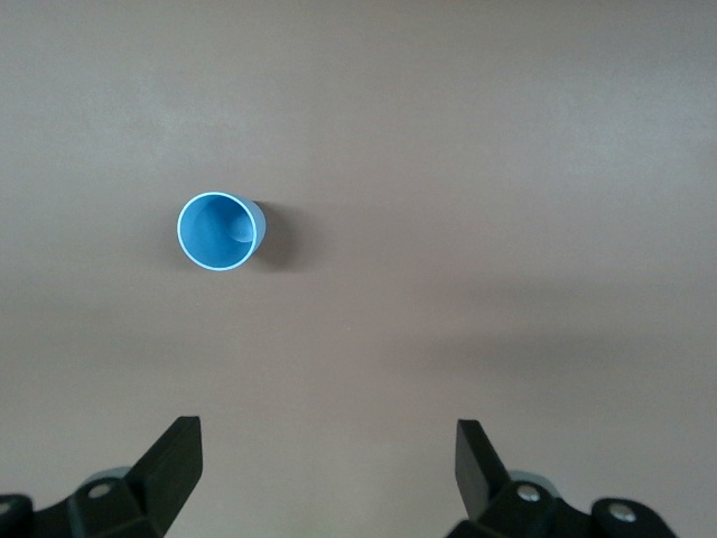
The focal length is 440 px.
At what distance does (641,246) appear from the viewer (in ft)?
1.77

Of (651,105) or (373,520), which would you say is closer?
(651,105)

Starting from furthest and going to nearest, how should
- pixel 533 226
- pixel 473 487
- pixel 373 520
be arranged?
pixel 373 520 → pixel 533 226 → pixel 473 487

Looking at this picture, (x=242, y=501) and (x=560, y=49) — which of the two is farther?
(x=242, y=501)

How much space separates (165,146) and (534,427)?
1.957 feet

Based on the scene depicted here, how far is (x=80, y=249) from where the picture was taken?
1.759 feet

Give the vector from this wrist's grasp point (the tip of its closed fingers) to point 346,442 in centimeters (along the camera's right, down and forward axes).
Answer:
(-0.9, 17.4, 42.5)

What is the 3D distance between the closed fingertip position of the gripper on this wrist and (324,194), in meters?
0.39

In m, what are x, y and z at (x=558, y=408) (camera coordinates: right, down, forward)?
(0.265, 0.186, 0.580)

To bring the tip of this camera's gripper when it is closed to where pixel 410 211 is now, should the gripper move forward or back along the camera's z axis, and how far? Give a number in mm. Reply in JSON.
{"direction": "forward", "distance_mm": 365}

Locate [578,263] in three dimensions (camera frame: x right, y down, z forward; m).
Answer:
(0.273, -0.009, 0.542)

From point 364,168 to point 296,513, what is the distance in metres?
0.48

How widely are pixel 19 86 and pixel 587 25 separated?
25.89 inches

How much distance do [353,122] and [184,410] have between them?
17.07 inches

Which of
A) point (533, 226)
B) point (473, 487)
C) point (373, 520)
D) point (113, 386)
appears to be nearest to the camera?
point (473, 487)

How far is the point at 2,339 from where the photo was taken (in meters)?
0.56

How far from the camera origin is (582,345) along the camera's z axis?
0.56 m

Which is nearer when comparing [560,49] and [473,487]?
[473,487]

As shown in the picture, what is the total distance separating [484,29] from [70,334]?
24.92 inches

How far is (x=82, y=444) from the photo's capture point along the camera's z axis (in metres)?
0.59

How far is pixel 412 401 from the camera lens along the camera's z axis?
22.72 inches

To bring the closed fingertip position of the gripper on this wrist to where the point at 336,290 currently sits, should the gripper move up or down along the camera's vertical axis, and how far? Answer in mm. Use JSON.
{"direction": "up", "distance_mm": 34}

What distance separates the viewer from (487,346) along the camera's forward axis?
1.847 feet

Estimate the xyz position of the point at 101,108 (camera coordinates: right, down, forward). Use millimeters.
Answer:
(-305, -191, 504)

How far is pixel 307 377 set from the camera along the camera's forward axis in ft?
1.87

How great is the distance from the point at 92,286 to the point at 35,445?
0.25 metres

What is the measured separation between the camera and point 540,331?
55.9cm
